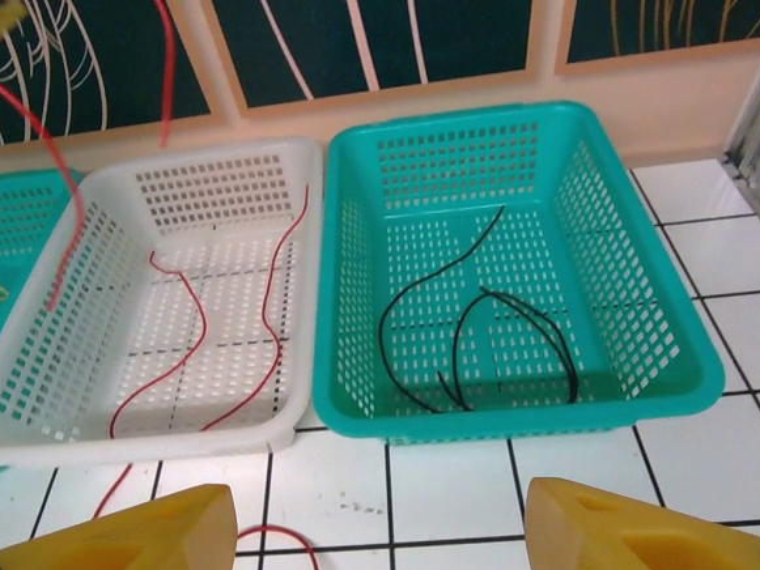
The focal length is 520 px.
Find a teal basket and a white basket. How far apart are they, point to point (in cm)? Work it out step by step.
Teal basket: at (416, 186), depth: about 57.4 cm
White basket: at (213, 209), depth: about 59.4 cm
Difference in the image plane: about 23.2 cm
Depth difference = 59.4 - 57.4 = 2.0 cm
Straight-line distance = sqrt(difference in the image plane^2 + depth difference^2) = sqrt(23.2^2 + 2.0^2) = 23.3 cm
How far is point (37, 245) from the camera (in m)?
0.495
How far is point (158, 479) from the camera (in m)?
0.441
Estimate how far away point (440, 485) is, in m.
0.405
